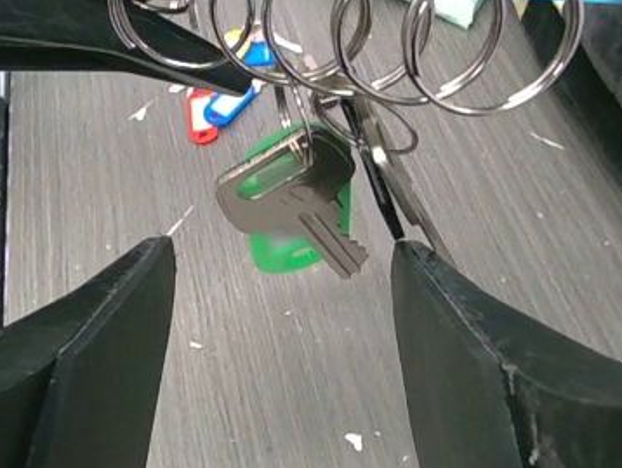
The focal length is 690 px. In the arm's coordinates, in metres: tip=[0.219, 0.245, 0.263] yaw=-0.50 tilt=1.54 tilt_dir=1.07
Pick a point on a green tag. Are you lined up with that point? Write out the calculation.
Green tag: pixel (278, 254)
Spot straight below the gripper: (281, 253)
Error right in the image: about 0.001 m
Error up in the image: about -0.005 m
Image right, in the arm's axes = (cos(yaw), sin(yaw)) = (cos(-0.50), sin(-0.50)) = (0.878, -0.479)
Image up, in the arm's axes = (-sin(yaw), cos(yaw)) = (0.479, 0.878)
Move = error right * image right + error up * image up = 0.001 * (0.878, -0.479) + (-0.005) * (0.479, 0.878) = (-0.002, -0.005) m
Target = tip + move = (0.219, 0.245) + (-0.002, -0.005) = (0.217, 0.240) m
Distance to move = sqrt((-0.002)^2 + (-0.005)^2) = 0.005 m
Lined up (within 0.02 m)? 0.005 < 0.02, so yes
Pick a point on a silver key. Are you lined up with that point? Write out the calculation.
Silver key: pixel (303, 207)
Spot straight below the gripper: (281, 253)
Error right in the image: about 0.006 m
Error up in the image: about -0.005 m (as if seen from straight overhead; perspective puts the point's pixel above the landing spot)
Image right, in the arm's axes = (cos(yaw), sin(yaw)) = (cos(-0.50), sin(-0.50)) = (0.878, -0.479)
Image up, in the arm's axes = (-sin(yaw), cos(yaw)) = (0.479, 0.878)
Move = error right * image right + error up * image up = 0.006 * (0.878, -0.479) + (-0.005) * (0.479, 0.878) = (0.003, -0.007) m
Target = tip + move = (0.219, 0.245) + (0.003, -0.007) = (0.222, 0.238) m
Distance to move = sqrt(0.003^2 + (-0.007)^2) = 0.008 m
Lined up (within 0.02 m)? 0.008 < 0.02, so yes
